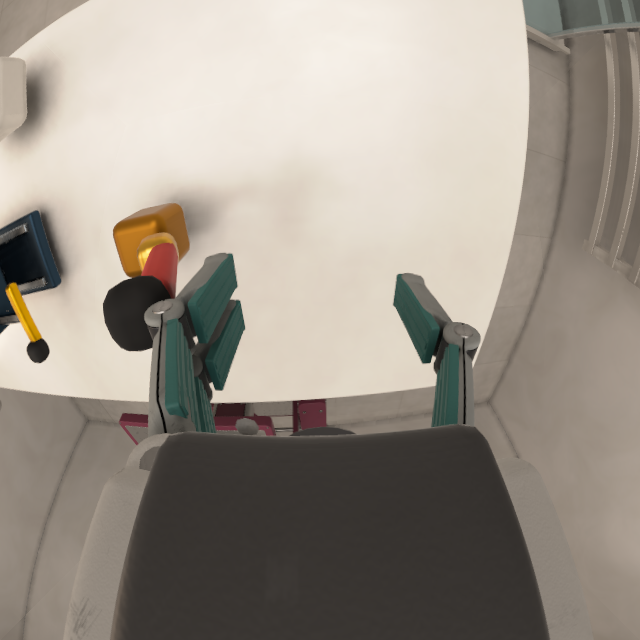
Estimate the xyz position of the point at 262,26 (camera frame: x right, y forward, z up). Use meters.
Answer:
(-0.050, 0.151, 0.254)

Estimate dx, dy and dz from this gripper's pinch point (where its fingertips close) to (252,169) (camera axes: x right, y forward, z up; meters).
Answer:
(-0.060, 0.098, 0.129)

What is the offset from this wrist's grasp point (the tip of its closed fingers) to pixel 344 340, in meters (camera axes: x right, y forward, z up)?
(0.031, 0.217, -0.032)

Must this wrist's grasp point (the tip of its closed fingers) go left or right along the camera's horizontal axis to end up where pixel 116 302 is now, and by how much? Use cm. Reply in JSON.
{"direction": "left", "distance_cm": 7.8}

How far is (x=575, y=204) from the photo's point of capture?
0.972 m

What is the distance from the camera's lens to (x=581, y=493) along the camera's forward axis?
2.888 ft

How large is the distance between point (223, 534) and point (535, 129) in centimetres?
163.1

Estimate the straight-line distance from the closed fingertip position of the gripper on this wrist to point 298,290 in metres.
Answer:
0.176

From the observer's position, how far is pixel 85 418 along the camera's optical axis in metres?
1.806

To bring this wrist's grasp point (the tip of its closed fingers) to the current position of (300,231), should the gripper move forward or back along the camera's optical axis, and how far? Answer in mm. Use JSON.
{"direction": "forward", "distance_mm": 137}

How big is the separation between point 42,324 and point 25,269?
0.122 meters

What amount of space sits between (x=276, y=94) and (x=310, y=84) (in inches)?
1.21

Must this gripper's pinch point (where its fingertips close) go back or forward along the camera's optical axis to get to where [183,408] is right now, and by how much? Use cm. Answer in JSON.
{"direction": "back", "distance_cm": 7.5}

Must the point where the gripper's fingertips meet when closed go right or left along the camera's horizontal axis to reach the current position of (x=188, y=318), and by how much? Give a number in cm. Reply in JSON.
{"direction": "left", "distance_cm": 4.8}

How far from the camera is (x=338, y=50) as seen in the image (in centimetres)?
17.1

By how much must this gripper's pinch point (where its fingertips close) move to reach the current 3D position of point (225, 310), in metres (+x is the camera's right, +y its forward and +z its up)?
(-0.045, 0.002, -0.003)

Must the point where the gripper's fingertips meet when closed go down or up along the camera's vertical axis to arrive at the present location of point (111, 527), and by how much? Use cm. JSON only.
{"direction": "down", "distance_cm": 4.0}

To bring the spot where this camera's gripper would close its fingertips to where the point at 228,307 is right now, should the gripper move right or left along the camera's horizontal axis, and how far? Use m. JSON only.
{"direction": "left", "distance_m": 0.044}

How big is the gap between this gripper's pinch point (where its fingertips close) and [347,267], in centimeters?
17.1

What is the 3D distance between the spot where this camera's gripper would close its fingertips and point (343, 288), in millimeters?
180
